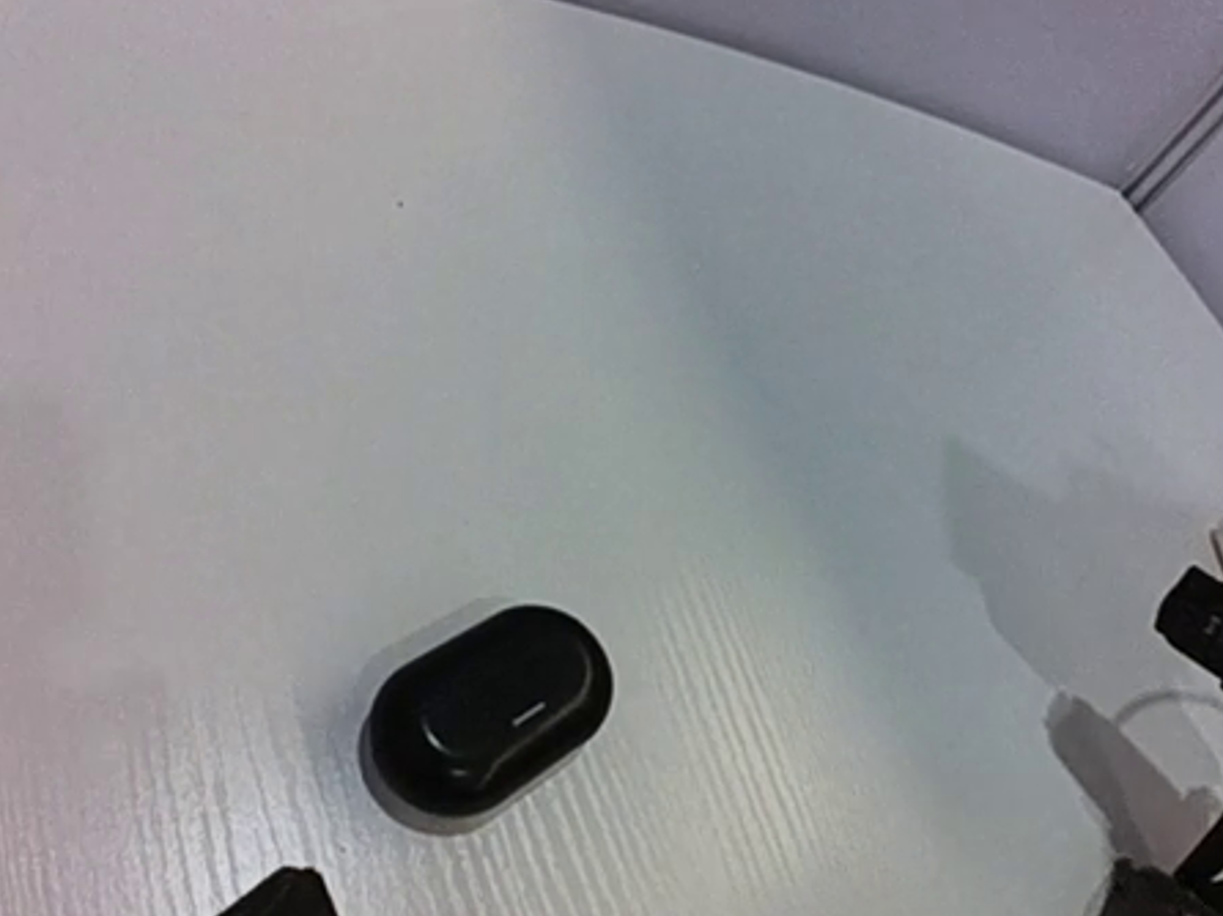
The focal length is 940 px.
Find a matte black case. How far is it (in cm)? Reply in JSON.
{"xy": [492, 708], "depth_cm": 20.6}
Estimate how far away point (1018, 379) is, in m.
0.480
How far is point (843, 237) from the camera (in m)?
0.475
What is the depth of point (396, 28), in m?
0.391
